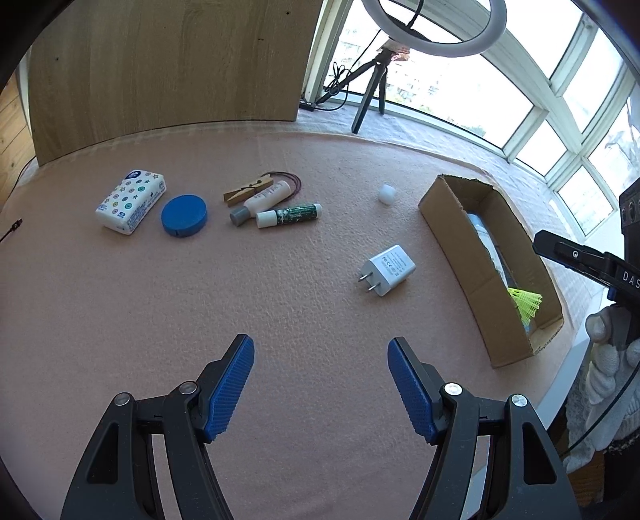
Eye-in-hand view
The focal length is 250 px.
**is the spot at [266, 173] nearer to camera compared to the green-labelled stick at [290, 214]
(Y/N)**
N

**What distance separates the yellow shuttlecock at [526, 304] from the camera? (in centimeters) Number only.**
22.6

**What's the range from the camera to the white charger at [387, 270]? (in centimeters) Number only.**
22.8

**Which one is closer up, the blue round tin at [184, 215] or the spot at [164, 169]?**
blue round tin at [184, 215]

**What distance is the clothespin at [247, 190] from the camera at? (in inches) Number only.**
9.8

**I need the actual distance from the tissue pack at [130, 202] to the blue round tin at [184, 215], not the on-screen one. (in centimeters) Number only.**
6.4

